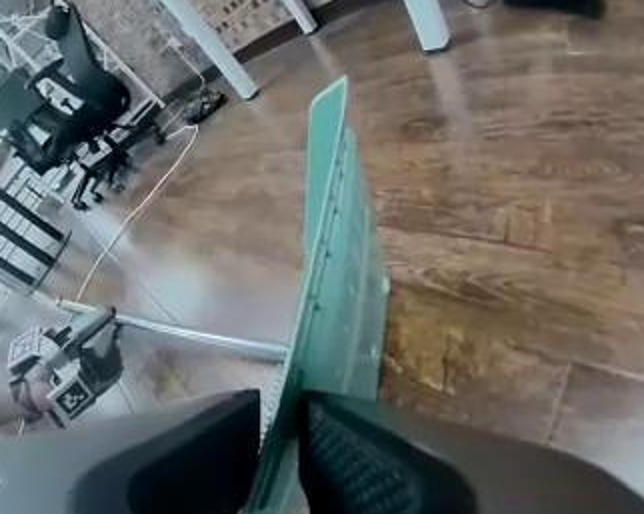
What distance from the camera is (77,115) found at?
1123 mm

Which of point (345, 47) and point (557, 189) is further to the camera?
point (345, 47)

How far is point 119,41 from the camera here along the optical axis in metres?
1.720

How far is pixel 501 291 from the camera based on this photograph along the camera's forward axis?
0.883ft

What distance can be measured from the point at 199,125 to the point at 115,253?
68.9 centimetres

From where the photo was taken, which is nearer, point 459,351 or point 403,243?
point 459,351

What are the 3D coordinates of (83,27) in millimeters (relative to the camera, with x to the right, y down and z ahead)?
(-1214, -1201, 1014)

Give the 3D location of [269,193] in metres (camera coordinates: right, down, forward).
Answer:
(-0.102, -0.124, 0.568)

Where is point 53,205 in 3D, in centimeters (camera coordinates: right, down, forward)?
(-380.6, -70.0, 325.2)

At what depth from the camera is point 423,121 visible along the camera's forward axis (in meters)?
0.455

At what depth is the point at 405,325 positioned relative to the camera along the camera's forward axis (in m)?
0.300

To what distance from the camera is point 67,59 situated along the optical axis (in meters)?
1.167

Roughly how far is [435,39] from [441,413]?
660 mm

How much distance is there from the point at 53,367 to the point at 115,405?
0.178m

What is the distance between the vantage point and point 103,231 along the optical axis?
1.117 metres

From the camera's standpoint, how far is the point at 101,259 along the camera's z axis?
92.8 cm

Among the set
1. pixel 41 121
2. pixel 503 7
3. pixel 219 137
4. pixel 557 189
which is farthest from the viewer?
pixel 41 121

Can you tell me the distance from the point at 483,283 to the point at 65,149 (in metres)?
1.798

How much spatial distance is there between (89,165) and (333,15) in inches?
83.13

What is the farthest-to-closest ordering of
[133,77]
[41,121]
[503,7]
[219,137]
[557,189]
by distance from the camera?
[133,77], [41,121], [219,137], [503,7], [557,189]

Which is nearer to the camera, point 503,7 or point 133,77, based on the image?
point 503,7

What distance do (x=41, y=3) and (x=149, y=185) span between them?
8.894 ft

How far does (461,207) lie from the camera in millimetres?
340
